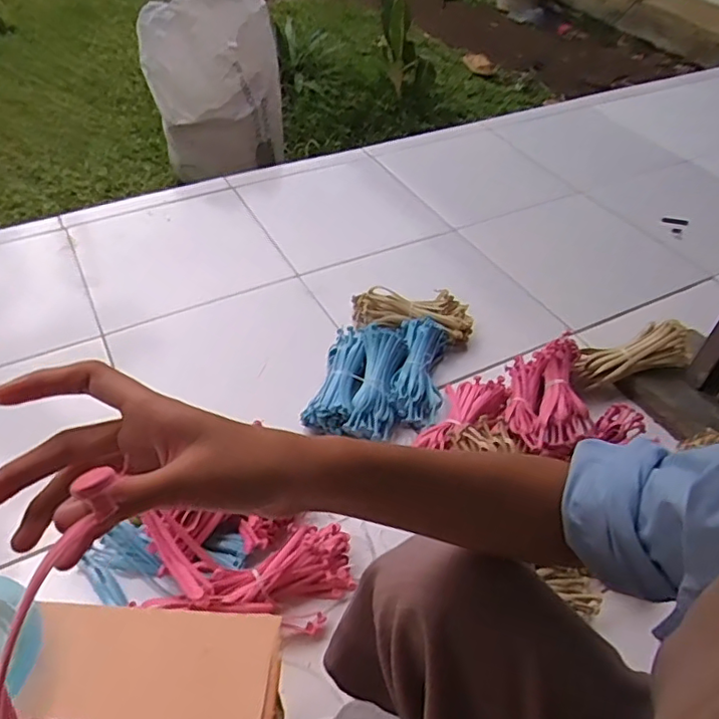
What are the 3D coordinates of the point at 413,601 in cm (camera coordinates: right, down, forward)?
(3.4, 15.1, 37.3)

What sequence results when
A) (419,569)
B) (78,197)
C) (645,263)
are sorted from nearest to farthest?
(419,569)
(645,263)
(78,197)

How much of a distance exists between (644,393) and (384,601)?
714 millimetres

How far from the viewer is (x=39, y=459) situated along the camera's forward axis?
272mm

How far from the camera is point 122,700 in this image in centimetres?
44.6

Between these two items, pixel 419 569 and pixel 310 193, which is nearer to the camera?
pixel 419 569

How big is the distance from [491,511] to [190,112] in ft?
4.844

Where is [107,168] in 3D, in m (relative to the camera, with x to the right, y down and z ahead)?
(-0.820, -0.624, 1.942)

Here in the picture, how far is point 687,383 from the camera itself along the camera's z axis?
949mm

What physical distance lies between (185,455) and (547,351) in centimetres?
75.7

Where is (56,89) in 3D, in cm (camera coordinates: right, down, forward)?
(-115.6, -102.9, 227.5)

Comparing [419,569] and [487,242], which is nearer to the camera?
[419,569]

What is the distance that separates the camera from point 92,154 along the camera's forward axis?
1.977 m

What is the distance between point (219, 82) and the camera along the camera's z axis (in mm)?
1518

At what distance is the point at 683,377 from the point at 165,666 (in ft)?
2.805

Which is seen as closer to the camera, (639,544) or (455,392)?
(639,544)

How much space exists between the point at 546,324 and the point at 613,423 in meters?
0.635

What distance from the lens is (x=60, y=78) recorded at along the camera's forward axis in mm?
2334

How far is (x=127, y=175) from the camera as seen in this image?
1.926 metres

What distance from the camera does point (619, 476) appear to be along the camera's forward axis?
33.9 centimetres

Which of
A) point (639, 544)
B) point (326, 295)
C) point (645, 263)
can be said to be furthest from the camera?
point (645, 263)

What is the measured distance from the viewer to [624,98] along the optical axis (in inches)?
68.97

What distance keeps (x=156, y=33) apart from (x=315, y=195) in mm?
575
